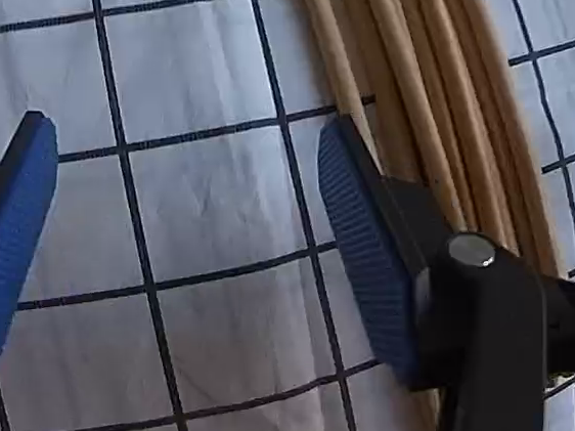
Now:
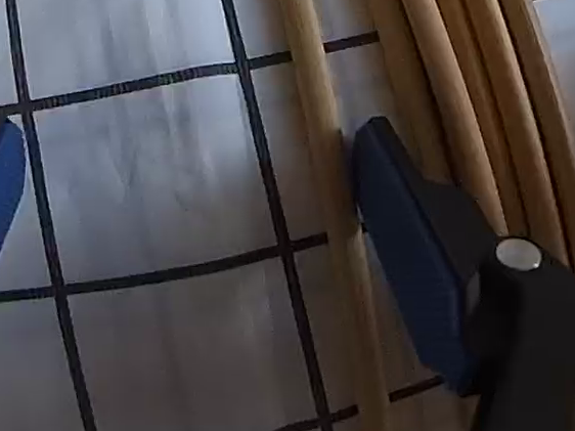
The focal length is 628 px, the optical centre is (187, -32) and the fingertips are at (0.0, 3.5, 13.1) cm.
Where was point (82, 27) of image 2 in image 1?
[166, 88]
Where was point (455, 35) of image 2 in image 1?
[432, 93]
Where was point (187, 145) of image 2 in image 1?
[247, 177]
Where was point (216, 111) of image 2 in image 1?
[267, 152]
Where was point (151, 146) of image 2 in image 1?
[220, 178]
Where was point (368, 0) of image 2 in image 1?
[369, 71]
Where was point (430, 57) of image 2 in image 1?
[412, 111]
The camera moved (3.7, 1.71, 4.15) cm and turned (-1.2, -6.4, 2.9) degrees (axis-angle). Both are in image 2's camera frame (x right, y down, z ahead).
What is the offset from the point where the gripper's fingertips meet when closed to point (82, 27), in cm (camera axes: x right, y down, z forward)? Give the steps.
Same point in image 1: (166, 88)
Lens distortion: small
Corrected for the turn = (166, 88) rotated by (1.2, 6.4, -2.9) degrees = (242, 74)
Disparity in x = 242 − 82 = 160 px
Pixels from centre = 242 − 187 = 55 px
Depth = (focal length × move right − pixels from centre × move ahead) ÷ disparity = (628 × 3.7 − 55 × 4.15) ÷ 160 = (2323.6 − 228.25) ÷ 160 = 2095.35 ÷ 160 = 13.1 cm
Right of the camera = (x − centre x) × depth ÷ focal length = (82 − 187) × 13.1 ÷ 628 = -2.2 cm
Down from the camera = (y − centre y) × depth ÷ focal length = (27 − (-32)) × 13.1 ÷ 628 = 1.2 cm
From the fingertips = (right, down, depth) − fingertips = (-2.2, 1.2, 13.1) − (0.0, 3.5, 13.1) = (-2.2, -2.3, 0.0) cm
If I closed now, would that point be between the fingertips? no
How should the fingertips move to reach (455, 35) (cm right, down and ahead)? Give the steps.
Same point in image 1: (432, 93)
Lens distortion: too large to triangulate
Depth ≈ 12.8 cm
Right of the camera ≈ 5.9 cm
Down from the camera ≈ 1.5 cm
From the fingertips = (right, down, depth) − fingertips = (5.9, 1.5, 12.8) − (0.0, 3.5, 13.1) = (5.9, -2.0, -0.3) cm
If I closed now, would that point be between the fingertips? no
